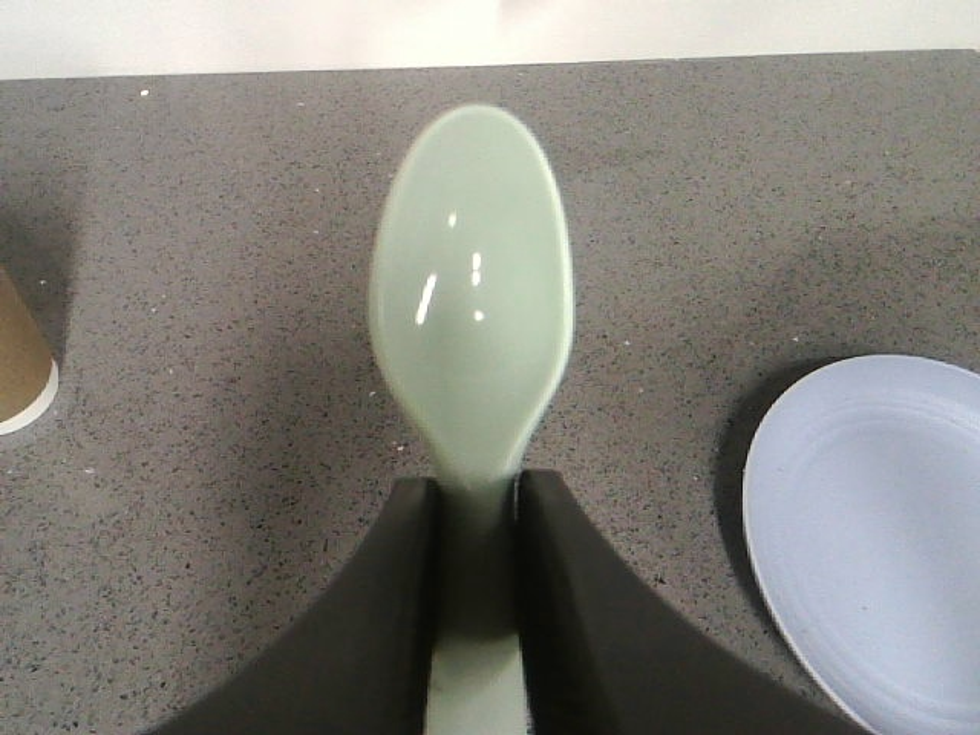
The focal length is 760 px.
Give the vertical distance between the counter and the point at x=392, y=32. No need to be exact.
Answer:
3 centimeters
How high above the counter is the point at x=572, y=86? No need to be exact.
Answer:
0 centimeters
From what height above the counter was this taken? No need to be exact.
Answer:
40 centimeters
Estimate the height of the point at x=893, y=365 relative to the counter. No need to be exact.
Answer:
3 centimeters
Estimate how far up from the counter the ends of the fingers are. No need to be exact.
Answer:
28 centimeters
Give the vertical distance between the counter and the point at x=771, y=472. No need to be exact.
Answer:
2 centimeters
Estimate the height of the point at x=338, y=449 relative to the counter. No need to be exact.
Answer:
0 centimeters
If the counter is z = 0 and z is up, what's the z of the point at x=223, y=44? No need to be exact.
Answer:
3 centimeters
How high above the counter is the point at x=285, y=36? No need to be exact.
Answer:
3 centimeters
